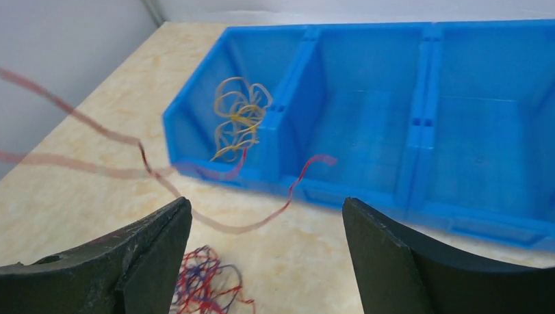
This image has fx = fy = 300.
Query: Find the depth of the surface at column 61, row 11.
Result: 638 mm.
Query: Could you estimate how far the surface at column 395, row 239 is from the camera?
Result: 90 mm.
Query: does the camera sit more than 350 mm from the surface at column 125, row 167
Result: Yes.
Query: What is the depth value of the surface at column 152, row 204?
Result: 442 mm.
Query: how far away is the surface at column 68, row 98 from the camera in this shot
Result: 683 mm.
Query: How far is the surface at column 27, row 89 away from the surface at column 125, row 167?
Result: 325 mm.
